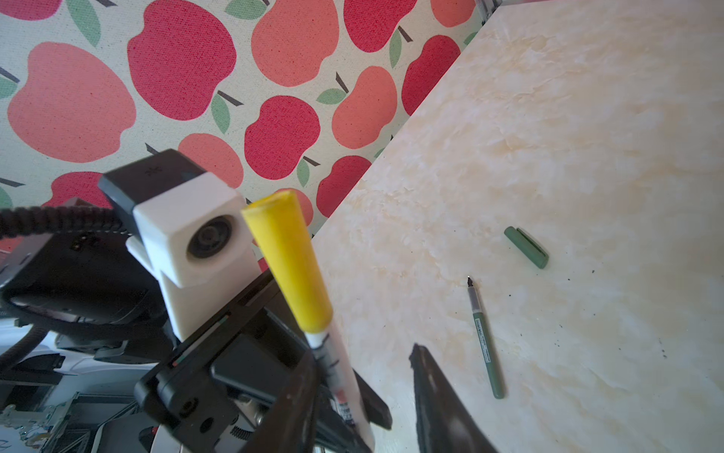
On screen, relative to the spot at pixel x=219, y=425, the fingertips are higher.
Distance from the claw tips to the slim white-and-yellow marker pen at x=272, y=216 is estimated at 6.7 cm.
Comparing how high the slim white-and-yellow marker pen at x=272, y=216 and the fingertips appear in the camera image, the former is higher.
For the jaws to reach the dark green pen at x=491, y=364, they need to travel 13.7 cm right, 16.8 cm down and 11.2 cm forward.
